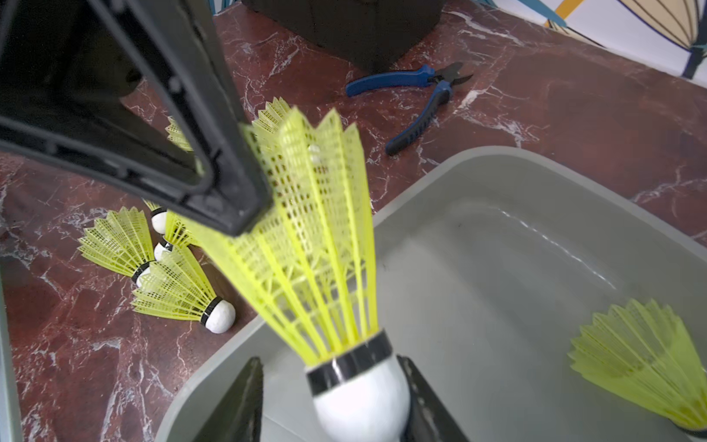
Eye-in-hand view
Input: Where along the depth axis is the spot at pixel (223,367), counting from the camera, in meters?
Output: 0.196
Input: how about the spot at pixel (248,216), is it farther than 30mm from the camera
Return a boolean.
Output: True
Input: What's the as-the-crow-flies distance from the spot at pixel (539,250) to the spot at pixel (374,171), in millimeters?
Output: 165
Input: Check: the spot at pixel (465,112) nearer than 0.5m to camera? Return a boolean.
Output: True
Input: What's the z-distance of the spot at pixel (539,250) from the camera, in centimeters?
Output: 27.0
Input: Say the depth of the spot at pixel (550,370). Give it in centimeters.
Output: 23.2
